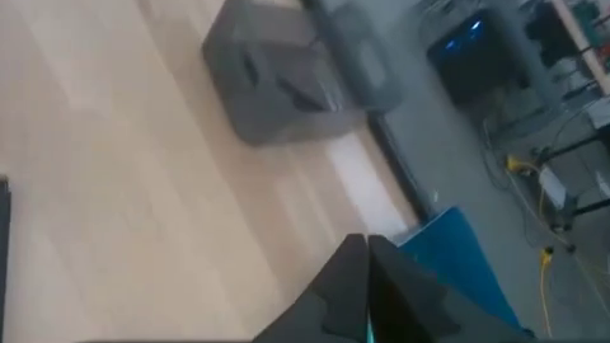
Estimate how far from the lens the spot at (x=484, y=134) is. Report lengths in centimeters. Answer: 299.8 cm
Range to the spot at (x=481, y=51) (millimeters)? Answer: 2851 mm
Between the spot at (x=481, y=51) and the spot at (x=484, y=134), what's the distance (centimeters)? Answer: 59.6 cm
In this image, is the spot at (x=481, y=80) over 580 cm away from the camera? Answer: No
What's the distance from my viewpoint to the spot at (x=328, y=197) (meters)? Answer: 0.448 m
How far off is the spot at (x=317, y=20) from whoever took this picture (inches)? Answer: 19.5 in
